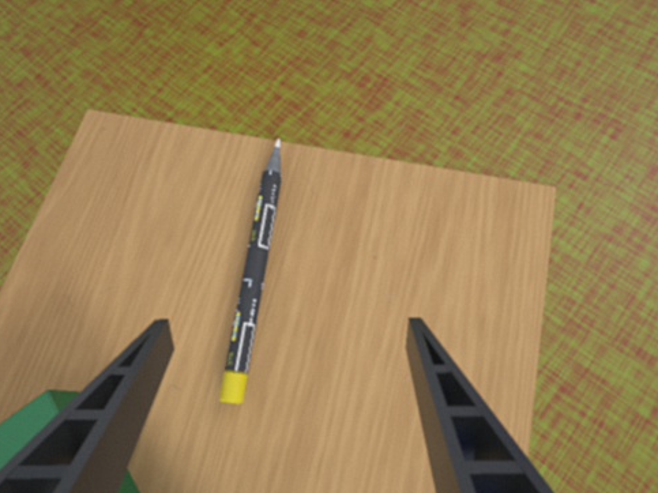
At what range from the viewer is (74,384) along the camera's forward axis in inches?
8.01

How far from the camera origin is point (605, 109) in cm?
22.4

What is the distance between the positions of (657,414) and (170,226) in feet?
0.736

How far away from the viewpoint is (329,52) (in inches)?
9.97

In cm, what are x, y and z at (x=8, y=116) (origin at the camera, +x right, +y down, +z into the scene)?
(-18.0, -7.3, 26.0)

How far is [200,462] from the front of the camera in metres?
0.187

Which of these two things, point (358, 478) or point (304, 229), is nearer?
point (358, 478)

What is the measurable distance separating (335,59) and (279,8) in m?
0.051

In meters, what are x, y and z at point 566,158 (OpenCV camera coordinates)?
(0.113, -0.042, 0.218)

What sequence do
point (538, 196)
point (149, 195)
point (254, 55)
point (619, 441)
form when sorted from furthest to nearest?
1. point (254, 55)
2. point (149, 195)
3. point (538, 196)
4. point (619, 441)

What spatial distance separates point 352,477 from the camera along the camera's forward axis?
0.180 meters

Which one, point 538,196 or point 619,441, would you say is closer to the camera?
point 619,441

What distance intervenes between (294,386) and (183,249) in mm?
84

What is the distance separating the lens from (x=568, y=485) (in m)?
0.172

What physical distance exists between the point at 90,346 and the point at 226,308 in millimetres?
64

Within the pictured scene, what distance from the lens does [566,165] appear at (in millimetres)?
216

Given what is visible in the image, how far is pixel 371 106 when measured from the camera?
23.8 centimetres
